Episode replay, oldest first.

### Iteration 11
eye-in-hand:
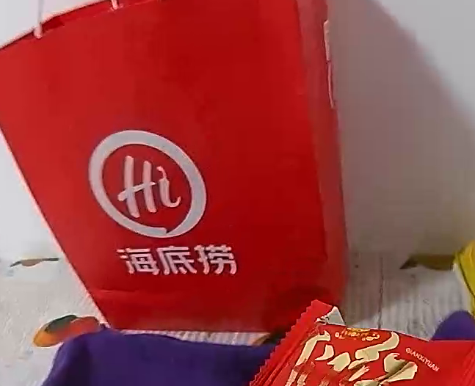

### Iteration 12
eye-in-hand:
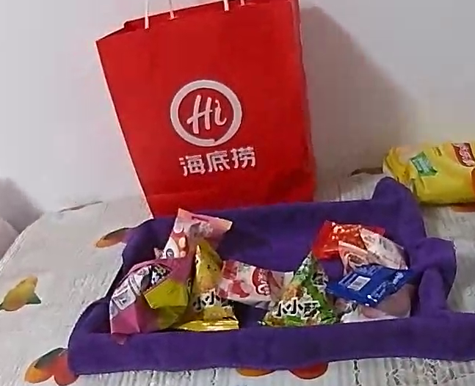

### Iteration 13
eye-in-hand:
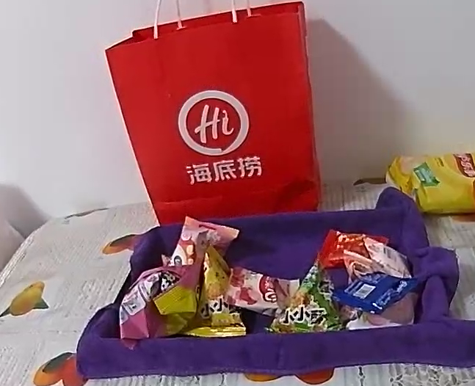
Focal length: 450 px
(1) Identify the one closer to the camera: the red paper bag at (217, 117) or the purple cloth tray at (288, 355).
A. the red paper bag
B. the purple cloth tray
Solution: B
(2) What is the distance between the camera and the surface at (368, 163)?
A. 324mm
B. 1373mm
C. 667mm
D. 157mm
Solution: C
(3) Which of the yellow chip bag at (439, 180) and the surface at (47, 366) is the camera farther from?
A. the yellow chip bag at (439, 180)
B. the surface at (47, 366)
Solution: A
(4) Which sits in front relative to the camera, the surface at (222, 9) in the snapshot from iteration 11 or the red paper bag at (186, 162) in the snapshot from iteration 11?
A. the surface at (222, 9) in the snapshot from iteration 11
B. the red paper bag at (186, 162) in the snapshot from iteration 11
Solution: A
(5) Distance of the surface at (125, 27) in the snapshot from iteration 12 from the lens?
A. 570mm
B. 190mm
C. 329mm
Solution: A
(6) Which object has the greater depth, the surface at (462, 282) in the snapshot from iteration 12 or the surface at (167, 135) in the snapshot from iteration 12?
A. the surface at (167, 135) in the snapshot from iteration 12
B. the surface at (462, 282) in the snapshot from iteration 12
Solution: A
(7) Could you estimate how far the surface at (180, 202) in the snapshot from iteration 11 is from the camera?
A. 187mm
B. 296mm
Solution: B
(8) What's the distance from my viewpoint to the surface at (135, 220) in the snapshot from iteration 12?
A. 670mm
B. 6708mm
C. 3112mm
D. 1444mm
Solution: A
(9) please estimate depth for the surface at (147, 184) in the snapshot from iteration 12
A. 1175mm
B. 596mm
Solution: B
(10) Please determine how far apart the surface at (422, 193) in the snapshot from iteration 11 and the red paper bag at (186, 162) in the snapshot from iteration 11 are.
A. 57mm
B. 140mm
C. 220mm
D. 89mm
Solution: C
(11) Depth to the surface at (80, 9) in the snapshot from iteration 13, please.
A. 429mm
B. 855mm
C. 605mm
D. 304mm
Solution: C
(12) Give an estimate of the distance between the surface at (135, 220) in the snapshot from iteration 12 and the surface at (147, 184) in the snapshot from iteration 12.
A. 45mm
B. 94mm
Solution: B
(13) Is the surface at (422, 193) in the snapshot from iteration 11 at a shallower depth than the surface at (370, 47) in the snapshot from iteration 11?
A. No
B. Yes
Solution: A
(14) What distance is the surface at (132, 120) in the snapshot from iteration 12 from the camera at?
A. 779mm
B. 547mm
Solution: B
